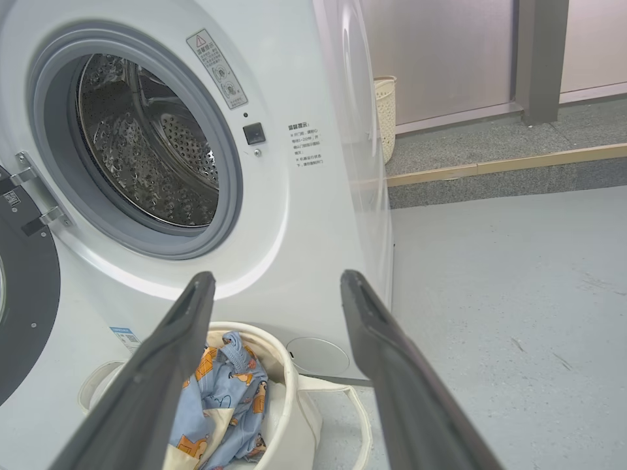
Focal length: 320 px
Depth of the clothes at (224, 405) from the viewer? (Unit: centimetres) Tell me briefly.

Its depth is about 39.8 centimeters.

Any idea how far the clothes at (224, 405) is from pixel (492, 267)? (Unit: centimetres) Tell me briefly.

I get 67.6 centimeters.

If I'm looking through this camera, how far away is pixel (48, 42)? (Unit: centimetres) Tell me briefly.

About 34.7 centimeters from the camera.

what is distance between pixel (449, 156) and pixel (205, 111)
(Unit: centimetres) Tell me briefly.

Just about 89.3 centimeters.

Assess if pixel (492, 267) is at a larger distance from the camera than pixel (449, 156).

No

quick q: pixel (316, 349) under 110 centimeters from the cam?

Yes

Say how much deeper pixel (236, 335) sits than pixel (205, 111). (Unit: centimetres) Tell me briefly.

Around 12.8 centimeters, I think.

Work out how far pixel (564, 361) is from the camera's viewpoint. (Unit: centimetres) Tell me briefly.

The depth is 57.9 centimeters.

